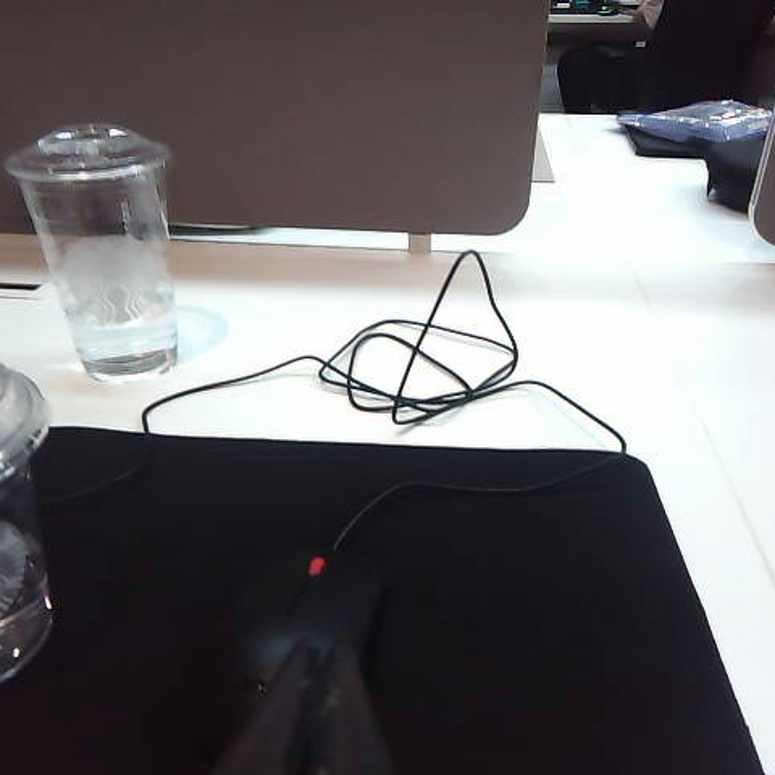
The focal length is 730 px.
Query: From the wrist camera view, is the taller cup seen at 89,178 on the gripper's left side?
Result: yes
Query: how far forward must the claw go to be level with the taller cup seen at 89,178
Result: 0.354 metres
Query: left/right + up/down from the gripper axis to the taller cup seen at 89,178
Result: left 0.173 metres and down 0.038 metres
